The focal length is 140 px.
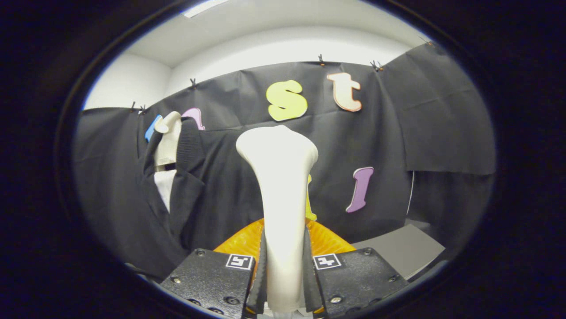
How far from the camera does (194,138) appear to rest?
26.6 centimetres

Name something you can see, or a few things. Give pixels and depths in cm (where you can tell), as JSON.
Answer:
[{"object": "white wall", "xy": [128, 82]}, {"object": "white garment steamer", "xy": [278, 186]}, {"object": "ceiling light strip", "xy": [205, 7]}, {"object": "dark jacket", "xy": [190, 195], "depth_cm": 23.1}]

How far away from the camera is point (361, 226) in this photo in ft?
2.224

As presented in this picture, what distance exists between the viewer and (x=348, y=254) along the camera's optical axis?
61mm

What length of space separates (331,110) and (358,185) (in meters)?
0.466

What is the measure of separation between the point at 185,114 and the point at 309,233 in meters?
0.830

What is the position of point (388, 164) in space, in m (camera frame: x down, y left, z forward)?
(0.017, -0.562, 0.644)

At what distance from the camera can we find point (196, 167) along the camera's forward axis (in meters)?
0.251

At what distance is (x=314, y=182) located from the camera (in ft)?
2.211

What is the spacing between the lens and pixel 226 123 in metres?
0.631

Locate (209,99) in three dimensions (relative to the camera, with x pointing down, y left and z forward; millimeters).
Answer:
(-378, 414, 606)

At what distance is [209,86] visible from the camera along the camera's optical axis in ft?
1.960

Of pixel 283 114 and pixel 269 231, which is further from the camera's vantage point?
pixel 283 114

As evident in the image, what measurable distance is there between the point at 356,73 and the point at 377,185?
29.76 inches

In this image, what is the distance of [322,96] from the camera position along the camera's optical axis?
656 mm

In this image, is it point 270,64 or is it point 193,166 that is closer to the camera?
point 193,166

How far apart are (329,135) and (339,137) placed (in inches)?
2.10

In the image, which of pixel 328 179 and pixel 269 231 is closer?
pixel 269 231
